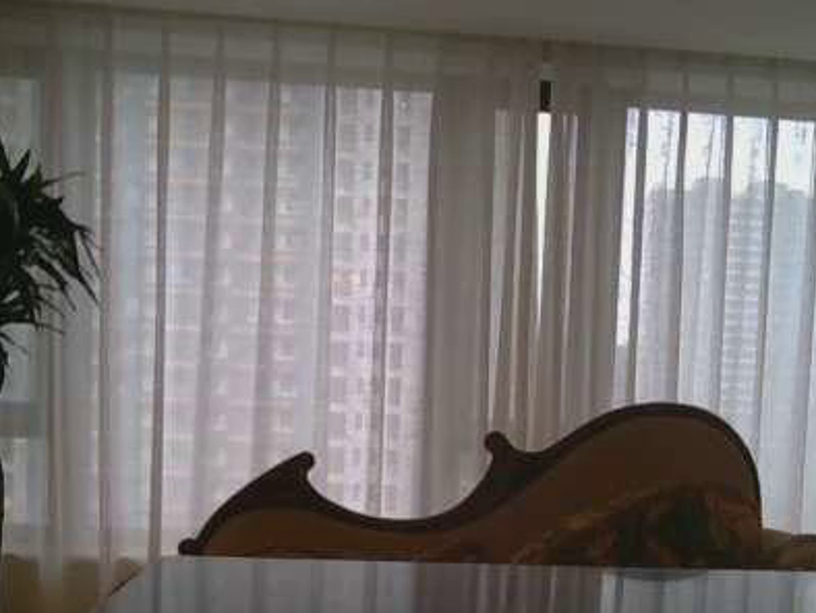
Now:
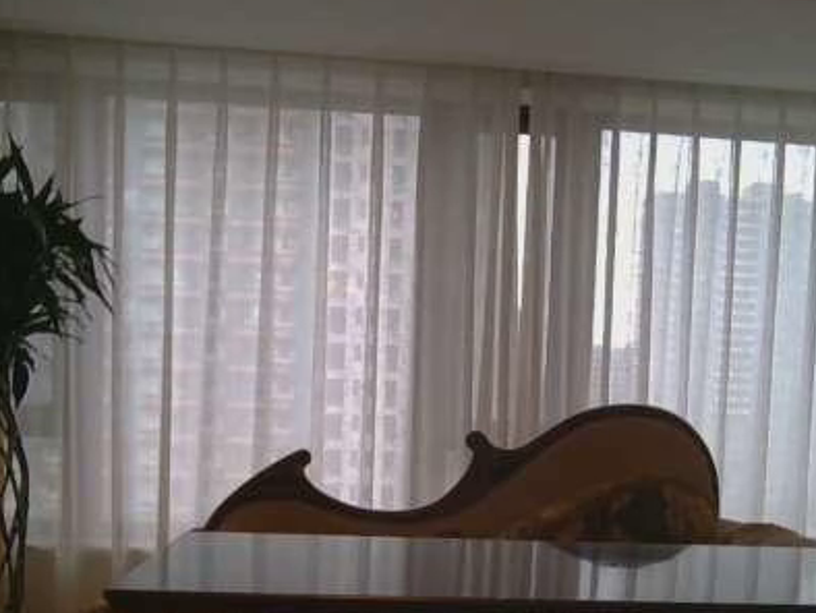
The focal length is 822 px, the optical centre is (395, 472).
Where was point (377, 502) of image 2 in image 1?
[385, 505]
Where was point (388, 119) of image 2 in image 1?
[398, 95]
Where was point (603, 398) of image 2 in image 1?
[629, 397]
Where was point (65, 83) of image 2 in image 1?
[49, 56]
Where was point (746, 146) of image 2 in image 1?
[784, 125]
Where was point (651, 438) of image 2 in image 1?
[688, 439]
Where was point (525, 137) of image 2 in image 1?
[545, 116]
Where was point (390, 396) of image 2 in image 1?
[395, 394]
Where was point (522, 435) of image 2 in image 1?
[543, 437]
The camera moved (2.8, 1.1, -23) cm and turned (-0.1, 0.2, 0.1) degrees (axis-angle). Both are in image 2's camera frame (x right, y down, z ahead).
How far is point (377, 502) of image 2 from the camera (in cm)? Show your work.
In image 1: (385, 505)
Lens distortion: small
With the camera's turn undone = (385, 505) rotated by (0.1, -0.2, -0.1) degrees = (382, 504)
Shift in x = 382 - 377 = 5 px, too small to triangulate
Estimated depth ≈ 315.7 cm
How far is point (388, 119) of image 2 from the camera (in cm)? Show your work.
In image 1: (398, 95)
Lens distortion: small
With the camera's turn undone = (398, 95) rotated by (0.1, -0.2, -0.1) degrees = (394, 93)
Shift in y = 93 - 119 = -26 px
Pixels from centre = 93 - 472 = -379 px
Depth = (focal length × move down - pixels from centre × move ahead) / shift = (822 × 1.1 - (-379) × (-23)) / (-26) = (904.2 - 8717) / (-26) = -7812.8 / (-26) = 300.5 cm
